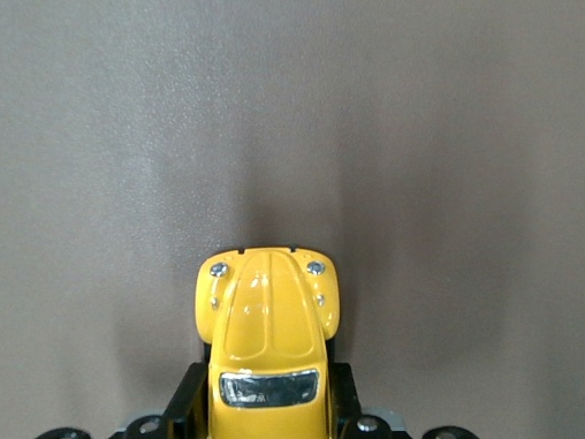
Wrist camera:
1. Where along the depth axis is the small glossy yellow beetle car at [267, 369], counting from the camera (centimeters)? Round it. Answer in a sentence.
From where the picture was taken, the small glossy yellow beetle car at [267, 369] is about 13 centimeters away.
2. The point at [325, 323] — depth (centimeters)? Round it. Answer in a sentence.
In this image, the depth of the point at [325, 323] is roughly 14 centimeters.
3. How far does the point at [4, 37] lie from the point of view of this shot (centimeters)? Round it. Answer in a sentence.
From where the picture was taken, the point at [4, 37] is about 14 centimeters away.
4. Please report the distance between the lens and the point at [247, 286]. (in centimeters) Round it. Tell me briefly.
The depth of the point at [247, 286] is 13 centimeters.
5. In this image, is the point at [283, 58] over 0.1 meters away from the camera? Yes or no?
Yes
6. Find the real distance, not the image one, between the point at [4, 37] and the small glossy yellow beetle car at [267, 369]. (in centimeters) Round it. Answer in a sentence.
The distance separating the point at [4, 37] and the small glossy yellow beetle car at [267, 369] is roughly 13 centimeters.
